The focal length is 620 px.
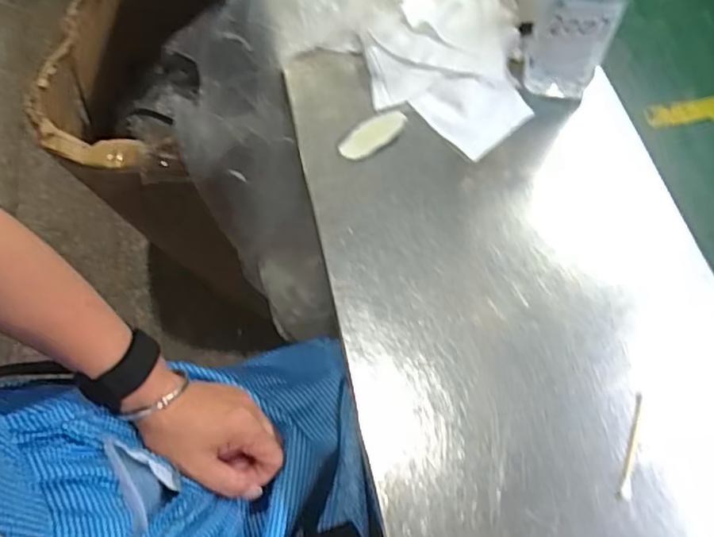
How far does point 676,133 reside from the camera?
532 millimetres

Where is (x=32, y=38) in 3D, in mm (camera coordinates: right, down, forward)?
(-797, -563, 1521)

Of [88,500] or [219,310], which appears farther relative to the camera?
[219,310]

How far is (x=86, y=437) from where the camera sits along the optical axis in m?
0.40

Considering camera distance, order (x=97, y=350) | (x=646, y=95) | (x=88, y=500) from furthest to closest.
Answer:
(x=646, y=95), (x=97, y=350), (x=88, y=500)

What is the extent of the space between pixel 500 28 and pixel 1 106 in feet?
4.30

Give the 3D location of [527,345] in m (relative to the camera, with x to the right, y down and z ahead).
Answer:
(0.115, 0.052, 0.418)

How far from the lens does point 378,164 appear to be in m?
0.49

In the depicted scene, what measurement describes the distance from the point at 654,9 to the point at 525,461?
470 mm

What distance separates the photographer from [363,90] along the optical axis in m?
0.53

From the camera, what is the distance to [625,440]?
1.268 ft

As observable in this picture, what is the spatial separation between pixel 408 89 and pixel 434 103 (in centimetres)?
2.4

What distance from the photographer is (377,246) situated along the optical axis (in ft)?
1.50

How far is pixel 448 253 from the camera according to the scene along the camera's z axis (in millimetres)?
453

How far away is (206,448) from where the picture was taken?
42.7 cm

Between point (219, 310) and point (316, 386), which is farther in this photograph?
point (219, 310)

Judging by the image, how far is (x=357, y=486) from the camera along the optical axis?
1.641ft

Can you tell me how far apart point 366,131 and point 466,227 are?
117 millimetres

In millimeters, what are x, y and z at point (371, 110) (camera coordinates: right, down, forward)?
(12, -132, 517)

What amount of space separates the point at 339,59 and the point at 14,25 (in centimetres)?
133.3

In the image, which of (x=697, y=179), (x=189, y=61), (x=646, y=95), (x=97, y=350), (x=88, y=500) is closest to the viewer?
(x=88, y=500)

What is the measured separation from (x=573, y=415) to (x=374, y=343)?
13.7 cm

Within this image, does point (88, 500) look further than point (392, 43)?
No
